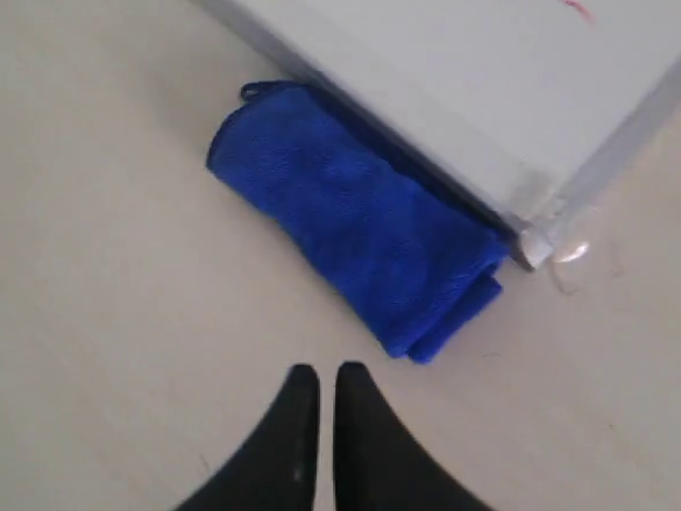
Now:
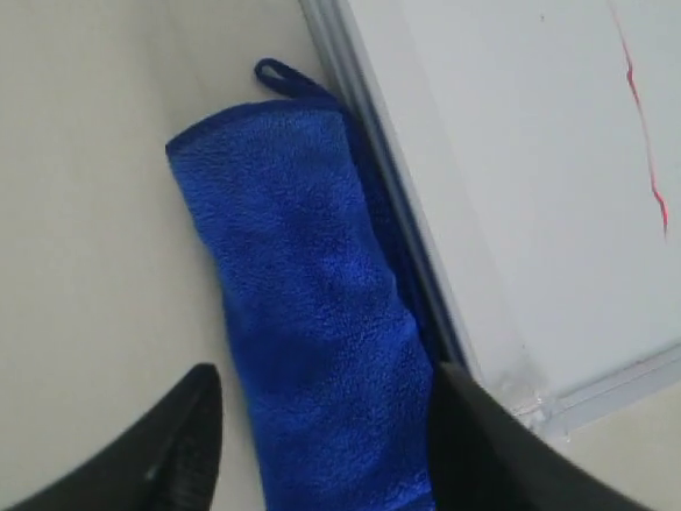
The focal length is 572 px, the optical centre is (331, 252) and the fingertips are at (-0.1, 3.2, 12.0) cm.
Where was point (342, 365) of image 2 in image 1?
[371, 225]
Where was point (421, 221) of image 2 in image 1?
[390, 122]
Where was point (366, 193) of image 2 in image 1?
[341, 123]
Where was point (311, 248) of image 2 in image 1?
[315, 169]
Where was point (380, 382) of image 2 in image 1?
[404, 225]
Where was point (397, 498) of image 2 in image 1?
[456, 288]
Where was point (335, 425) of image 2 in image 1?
[386, 264]
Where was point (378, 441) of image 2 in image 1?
[422, 261]
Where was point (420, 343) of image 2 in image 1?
[428, 194]
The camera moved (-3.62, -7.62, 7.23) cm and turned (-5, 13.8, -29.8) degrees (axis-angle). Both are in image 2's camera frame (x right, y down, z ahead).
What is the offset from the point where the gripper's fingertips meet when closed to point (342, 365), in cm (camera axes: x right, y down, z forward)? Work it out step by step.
Match in image 1: (371, 225)
Lens distortion: small
Without the rotation = (371, 225) rotated by (5, -13.8, 29.8) degrees = (259, 165)
Shift in y = 165 - 365 = -200 px
Pixels from centre = 165 - 252 = -87 px
Depth = (focal length * move down - pixels from centre * move ahead) / shift = (572 * (-7.62) - (-87) * 7.23) / (-200) = (-4358.64 - (-629.01)) / (-200) = -3729.63 / (-200) = 18.6 cm
Right of the camera = (x - centre x) * depth / focal length = (342 - 331) * 18.6 / 572 = 0.4 cm
Down from the camera = (y - centre y) * depth / focal length = (365 - 252) * 18.6 / 572 = 3.7 cm
Offset = (right, down, depth) - fingertips = (0.4, 3.7, 18.6) - (-0.1, 3.2, 12.0) = (0.5, 0.5, 6.6) cm
Is that point where the fingertips would close? no
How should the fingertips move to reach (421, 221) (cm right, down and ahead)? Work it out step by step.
Match in image 1: (390, 122)
Lens distortion: small
Without the rotation = (390, 122) rotated by (5, -13.8, 29.8) degrees = (328, 84)
Shift in y = 84 - 221 = -137 px
Pixels from centre = 84 - 252 = -168 px
Depth = (focal length * move down - pixels from centre * move ahead) / shift = (572 * (-7.62) - (-168) * 7.23) / (-137) = (-4358.64 - (-1214.64)) / (-137) = -3144 / (-137) = 22.9 cm
Right of the camera = (x - centre x) * depth / focal length = (421 - 331) * 22.9 / 572 = 3.6 cm
Down from the camera = (y - centre y) * depth / focal length = (221 - 252) * 22.9 / 572 = -1.2 cm
Offset = (right, down, depth) - fingertips = (3.6, -1.2, 22.9) - (-0.1, 3.2, 12.0) = (3.7, -4.4, 10.9) cm
Is that point where the fingertips would close? no
